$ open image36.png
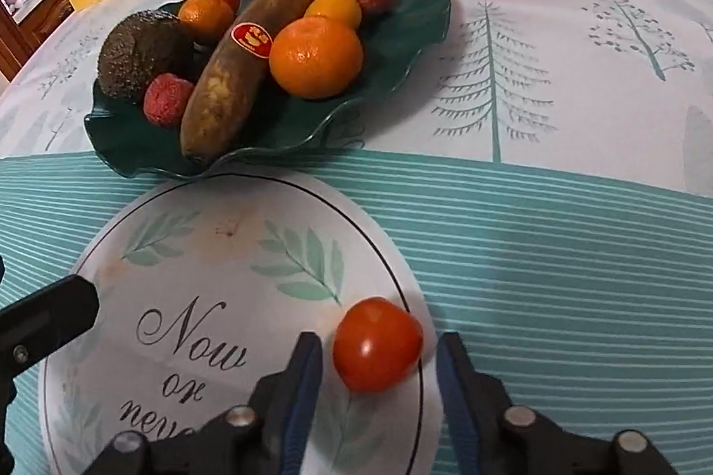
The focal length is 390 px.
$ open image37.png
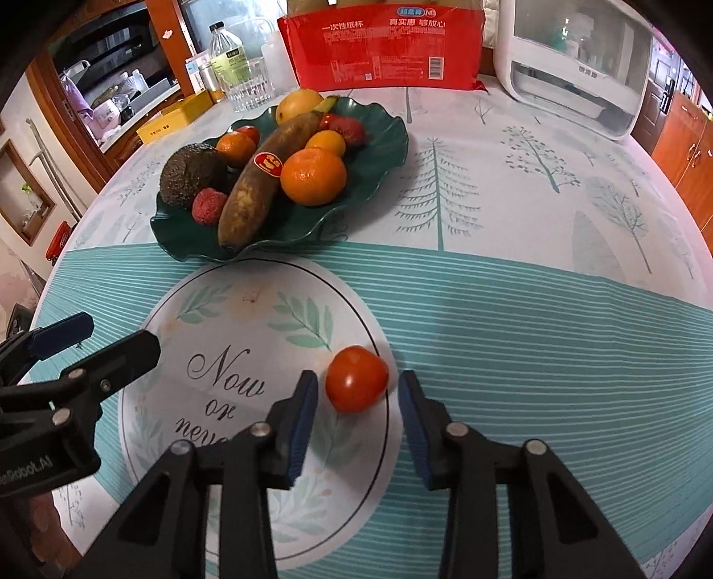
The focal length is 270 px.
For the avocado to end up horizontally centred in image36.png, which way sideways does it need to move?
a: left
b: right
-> b: right
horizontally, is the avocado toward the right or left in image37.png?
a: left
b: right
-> a: left
